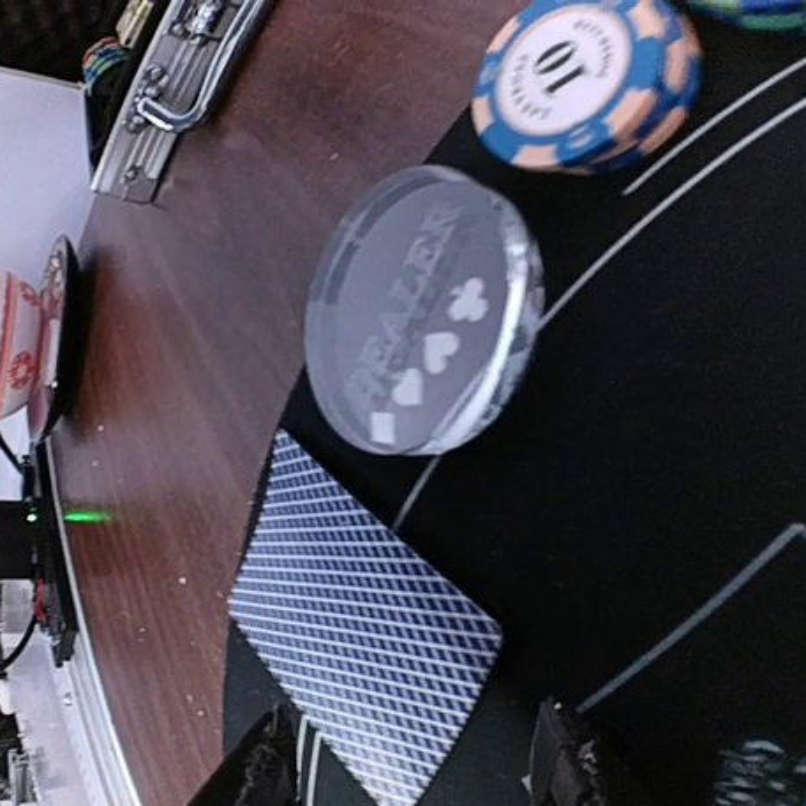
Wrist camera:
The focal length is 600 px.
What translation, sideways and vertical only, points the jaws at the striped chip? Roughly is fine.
Right: 3 centimetres and up: 10 centimetres.
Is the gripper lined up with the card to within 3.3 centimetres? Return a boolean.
True
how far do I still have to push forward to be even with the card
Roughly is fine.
4 centimetres.
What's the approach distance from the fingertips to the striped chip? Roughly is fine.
4 centimetres.
